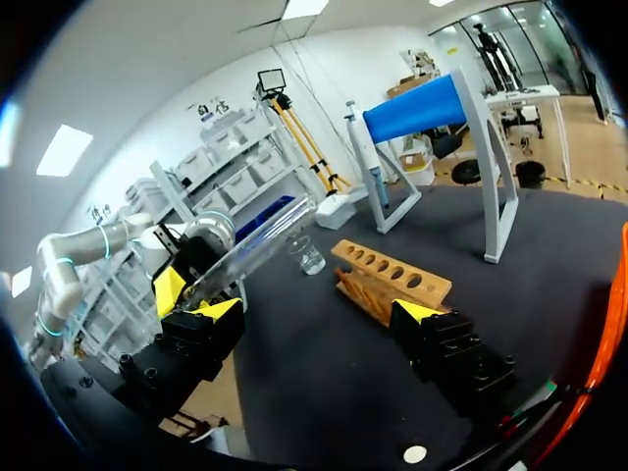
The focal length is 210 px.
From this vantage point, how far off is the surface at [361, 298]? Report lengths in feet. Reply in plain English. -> 1.1 feet, roughly.
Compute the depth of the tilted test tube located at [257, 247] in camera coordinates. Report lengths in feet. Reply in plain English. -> Roughly 0.5 feet.
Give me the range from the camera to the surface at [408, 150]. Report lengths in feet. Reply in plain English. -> I'd say 8.7 feet.
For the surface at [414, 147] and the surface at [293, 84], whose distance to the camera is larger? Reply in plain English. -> The surface at [414, 147] is further.
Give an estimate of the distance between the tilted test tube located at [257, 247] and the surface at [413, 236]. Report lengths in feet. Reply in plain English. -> I get 1.2 feet.
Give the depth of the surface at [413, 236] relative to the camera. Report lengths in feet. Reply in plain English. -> 1.3 feet or so.
